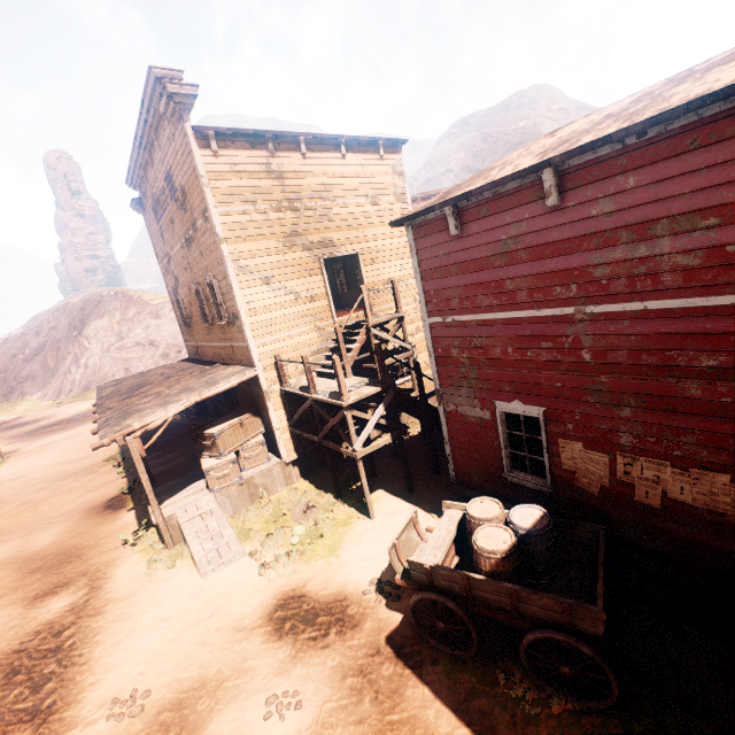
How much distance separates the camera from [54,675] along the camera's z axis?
23.7 feet

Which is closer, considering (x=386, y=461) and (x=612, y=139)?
(x=612, y=139)

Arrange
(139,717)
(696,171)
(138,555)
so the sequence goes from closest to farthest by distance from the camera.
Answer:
(696,171) → (139,717) → (138,555)

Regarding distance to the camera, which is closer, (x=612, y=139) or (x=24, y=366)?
(x=612, y=139)

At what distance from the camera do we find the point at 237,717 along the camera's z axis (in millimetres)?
5781

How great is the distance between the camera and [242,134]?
11.0m

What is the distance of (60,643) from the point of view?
8.00 m

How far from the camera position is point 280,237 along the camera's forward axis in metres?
11.9

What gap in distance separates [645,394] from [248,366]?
10.5 meters

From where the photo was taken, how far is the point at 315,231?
1263 centimetres

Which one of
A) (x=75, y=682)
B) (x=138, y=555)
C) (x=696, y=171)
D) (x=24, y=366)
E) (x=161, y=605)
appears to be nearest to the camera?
(x=696, y=171)

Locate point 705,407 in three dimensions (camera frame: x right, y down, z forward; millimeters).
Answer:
(4274, 501, 4645)

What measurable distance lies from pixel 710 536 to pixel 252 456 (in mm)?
11166

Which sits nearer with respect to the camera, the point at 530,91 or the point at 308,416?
the point at 308,416

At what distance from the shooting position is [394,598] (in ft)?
23.6

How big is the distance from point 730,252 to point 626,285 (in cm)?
103

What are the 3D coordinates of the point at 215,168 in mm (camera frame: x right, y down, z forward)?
(-4393, -5752, 10609)

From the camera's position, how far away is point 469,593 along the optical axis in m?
5.52

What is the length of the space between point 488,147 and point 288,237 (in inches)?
2984

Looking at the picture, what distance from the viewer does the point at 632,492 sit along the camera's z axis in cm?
567

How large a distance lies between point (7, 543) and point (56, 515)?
1.55m

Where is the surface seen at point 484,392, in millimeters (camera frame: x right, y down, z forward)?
(2331, 494, 7348)

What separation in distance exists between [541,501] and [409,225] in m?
6.03
